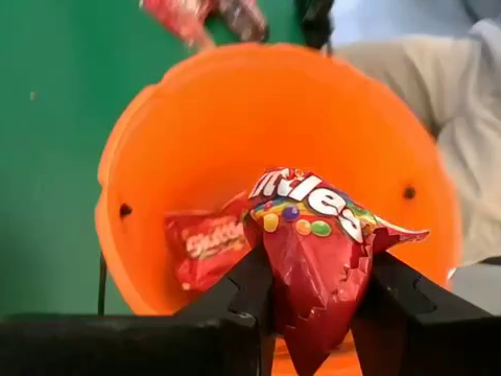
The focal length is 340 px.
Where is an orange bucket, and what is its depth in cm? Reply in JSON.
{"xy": [256, 108], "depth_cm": 22.2}
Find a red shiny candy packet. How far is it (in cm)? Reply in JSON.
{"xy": [325, 235], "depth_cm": 8.1}
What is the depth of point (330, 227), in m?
0.08
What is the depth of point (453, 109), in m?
0.63
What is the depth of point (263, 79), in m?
0.21
